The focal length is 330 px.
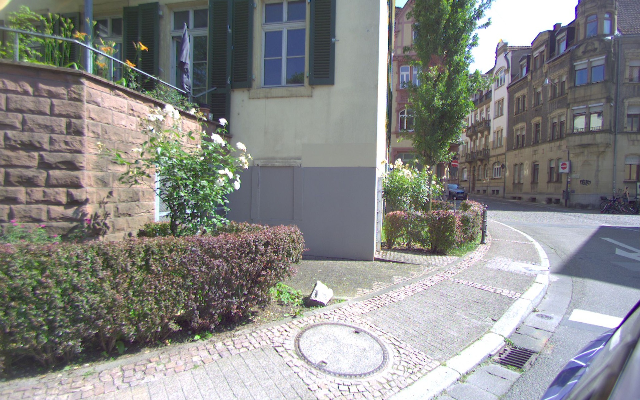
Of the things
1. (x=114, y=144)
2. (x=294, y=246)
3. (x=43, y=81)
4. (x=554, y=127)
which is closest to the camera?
(x=43, y=81)

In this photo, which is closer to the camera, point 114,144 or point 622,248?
point 114,144

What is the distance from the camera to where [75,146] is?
3596 millimetres

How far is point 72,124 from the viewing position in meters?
3.58

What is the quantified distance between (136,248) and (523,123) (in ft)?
123

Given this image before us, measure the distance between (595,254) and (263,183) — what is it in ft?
26.8

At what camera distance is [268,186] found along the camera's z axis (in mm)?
6688

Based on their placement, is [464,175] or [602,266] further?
[464,175]

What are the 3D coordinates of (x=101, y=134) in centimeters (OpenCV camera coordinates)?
(-248, -69, 383)

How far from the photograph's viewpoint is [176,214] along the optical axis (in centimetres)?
339

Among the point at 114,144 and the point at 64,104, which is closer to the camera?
the point at 64,104

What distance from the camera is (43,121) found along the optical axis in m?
3.46

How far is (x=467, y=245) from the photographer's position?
24.8 feet

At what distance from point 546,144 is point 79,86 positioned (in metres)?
34.6

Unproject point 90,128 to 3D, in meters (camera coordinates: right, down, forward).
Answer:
(-2.52, -0.73, 3.70)

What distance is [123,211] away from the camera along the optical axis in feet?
13.5

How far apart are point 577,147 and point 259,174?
27.7 meters

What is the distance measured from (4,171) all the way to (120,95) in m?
1.44

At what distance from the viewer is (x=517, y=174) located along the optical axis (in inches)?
1347

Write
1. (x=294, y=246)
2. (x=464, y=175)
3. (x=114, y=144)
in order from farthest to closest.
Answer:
(x=464, y=175)
(x=294, y=246)
(x=114, y=144)

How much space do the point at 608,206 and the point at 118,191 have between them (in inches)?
1119

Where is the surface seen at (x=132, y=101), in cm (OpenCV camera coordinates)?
(-239, -119, 431)

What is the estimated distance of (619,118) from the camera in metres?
23.8
